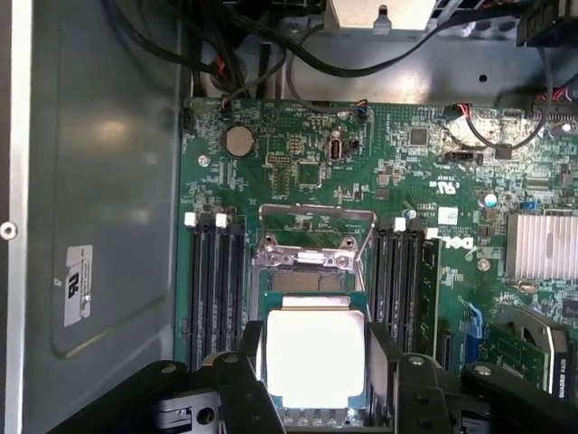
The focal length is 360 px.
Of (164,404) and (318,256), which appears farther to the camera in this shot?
(318,256)

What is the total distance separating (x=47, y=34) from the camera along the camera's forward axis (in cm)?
11.8

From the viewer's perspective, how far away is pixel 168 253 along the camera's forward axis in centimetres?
24.1

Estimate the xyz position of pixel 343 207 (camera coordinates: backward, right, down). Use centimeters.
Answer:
(-24.5, 3.8, -0.9)

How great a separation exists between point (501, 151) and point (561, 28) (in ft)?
0.27

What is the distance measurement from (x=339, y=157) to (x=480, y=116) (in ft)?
0.34

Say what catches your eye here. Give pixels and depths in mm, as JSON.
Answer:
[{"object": "cpu", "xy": [316, 356], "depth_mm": 134}]

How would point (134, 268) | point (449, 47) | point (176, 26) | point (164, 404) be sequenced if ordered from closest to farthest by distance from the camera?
point (164, 404)
point (134, 268)
point (176, 26)
point (449, 47)

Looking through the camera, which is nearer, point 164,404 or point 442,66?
point 164,404

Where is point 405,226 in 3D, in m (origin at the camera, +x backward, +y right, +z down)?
(-0.230, 0.076, 0.004)

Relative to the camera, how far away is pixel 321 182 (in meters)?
0.25

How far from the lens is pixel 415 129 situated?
0.24 metres

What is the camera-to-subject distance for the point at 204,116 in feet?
0.81

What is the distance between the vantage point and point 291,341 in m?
0.14

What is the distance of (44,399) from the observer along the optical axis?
0.12m

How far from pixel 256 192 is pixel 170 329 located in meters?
0.11

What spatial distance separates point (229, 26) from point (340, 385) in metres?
0.23

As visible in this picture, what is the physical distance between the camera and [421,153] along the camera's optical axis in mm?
243
